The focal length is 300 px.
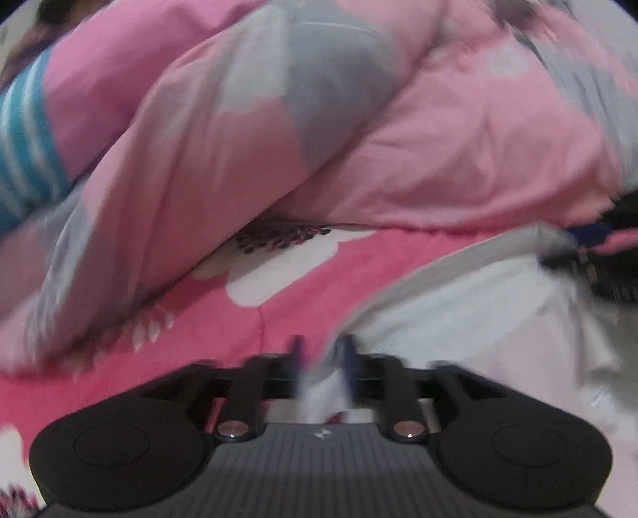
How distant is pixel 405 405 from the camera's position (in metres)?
0.07

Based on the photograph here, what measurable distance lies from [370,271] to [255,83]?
15.6cm

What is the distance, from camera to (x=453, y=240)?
21.0cm

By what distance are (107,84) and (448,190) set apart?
309mm

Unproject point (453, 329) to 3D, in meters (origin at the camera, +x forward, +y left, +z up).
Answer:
(0.146, -0.070, -0.029)

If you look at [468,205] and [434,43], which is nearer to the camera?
[468,205]

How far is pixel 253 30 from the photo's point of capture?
0.558 feet

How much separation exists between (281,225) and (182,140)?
0.395 ft

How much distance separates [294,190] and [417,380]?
22.1 centimetres

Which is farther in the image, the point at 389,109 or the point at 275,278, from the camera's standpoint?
the point at 389,109

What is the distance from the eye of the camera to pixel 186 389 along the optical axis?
0.07 m

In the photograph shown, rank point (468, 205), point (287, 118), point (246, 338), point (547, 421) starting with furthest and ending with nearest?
point (468, 205)
point (287, 118)
point (246, 338)
point (547, 421)

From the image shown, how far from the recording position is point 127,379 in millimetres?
152

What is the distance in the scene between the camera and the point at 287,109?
0.651ft

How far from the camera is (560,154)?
18.9 cm

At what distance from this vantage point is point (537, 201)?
0.21m

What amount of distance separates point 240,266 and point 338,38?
208 millimetres

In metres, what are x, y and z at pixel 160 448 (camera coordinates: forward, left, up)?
(0.050, 0.035, -0.038)

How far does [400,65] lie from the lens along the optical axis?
0.769 ft

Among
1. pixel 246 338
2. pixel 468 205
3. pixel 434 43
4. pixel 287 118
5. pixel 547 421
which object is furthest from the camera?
pixel 434 43

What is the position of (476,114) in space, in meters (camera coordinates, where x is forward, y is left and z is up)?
(0.222, -0.144, 0.148)

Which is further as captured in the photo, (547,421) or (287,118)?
(287,118)

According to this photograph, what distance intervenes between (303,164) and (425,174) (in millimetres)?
105
